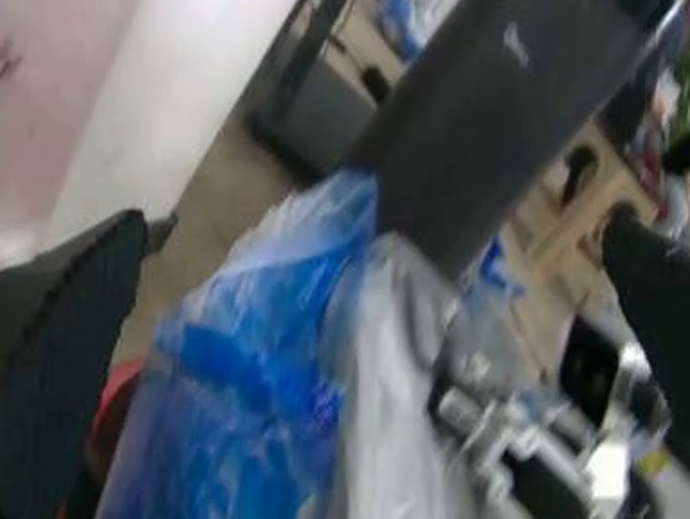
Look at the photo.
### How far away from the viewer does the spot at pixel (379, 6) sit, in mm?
2615

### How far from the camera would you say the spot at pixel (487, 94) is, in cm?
73.5

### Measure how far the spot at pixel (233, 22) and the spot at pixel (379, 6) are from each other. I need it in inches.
84.3

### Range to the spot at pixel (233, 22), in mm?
600

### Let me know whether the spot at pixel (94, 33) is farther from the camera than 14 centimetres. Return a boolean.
true

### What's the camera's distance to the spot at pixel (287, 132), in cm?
119.7

